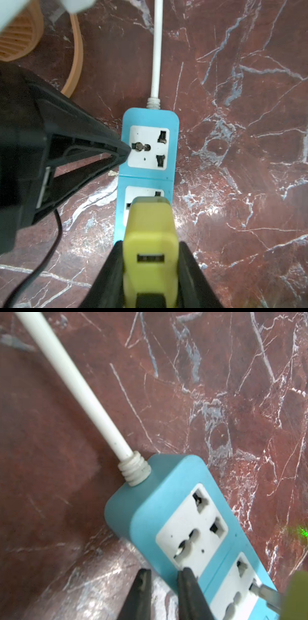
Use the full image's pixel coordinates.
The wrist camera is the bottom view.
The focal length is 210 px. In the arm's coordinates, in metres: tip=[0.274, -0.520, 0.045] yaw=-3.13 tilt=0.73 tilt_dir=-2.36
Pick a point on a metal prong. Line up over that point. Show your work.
Metal prong: pixel (262, 592)
Where the gripper would land: (162, 576)
Error right in the picture ≈ 0.060 m
Error up in the picture ≈ -0.021 m
Picture right, in the arm's axes = (cos(yaw), sin(yaw)) = (cos(-3.13), sin(-3.13)) = (-1.000, -0.012)
Picture up, in the arm's axes = (-sin(yaw), cos(yaw)) = (0.012, -1.000)
Move = error right × picture right + error up × picture up = 0.060 × (-1.000, -0.012) + (-0.021) × (0.012, -1.000) = (-0.060, 0.020) m
New position = tip + move = (0.274, -0.520) + (-0.060, 0.020) = (0.214, -0.500) m
Distance to move = √((-0.060)² + 0.020²) = 0.063 m
Lined up already (within 0.02 m)? 0.063 ≥ 0.02, so no
